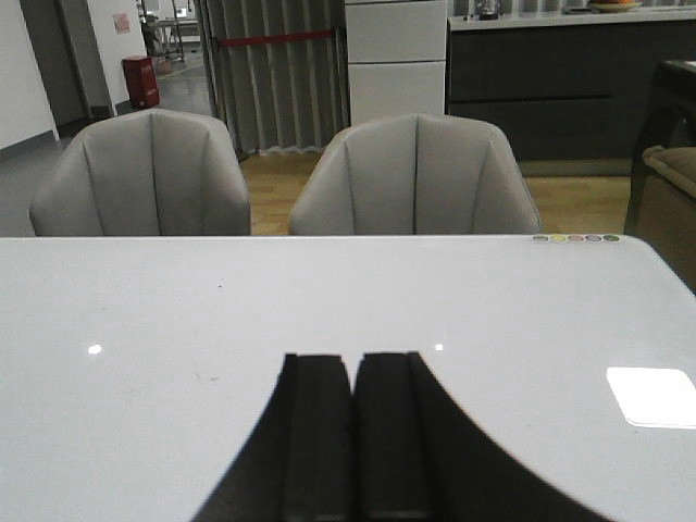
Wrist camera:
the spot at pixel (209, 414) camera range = 57.1 centimetres.
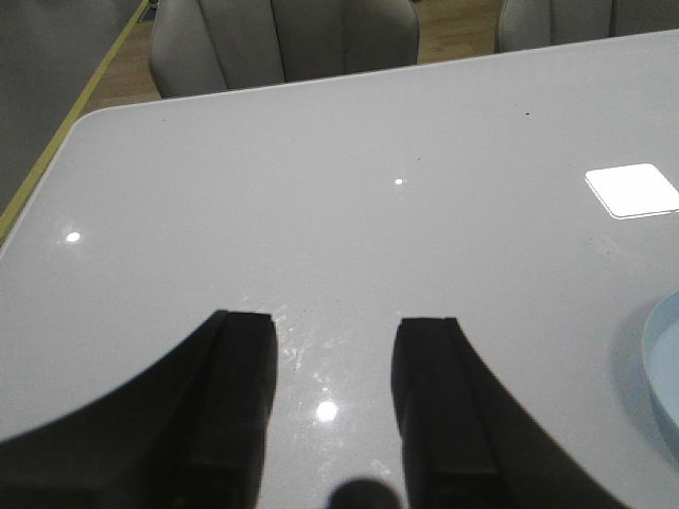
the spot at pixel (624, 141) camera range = 60.1 centimetres.
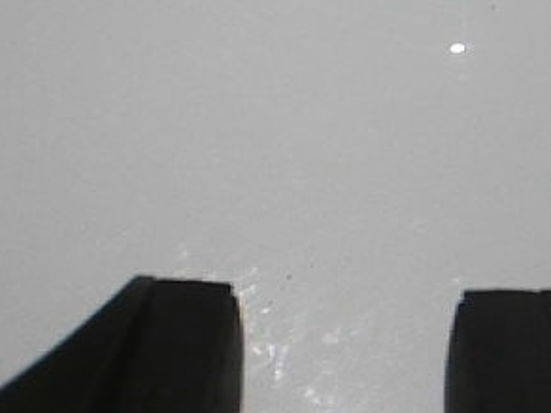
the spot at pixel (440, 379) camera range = 41.1 centimetres.
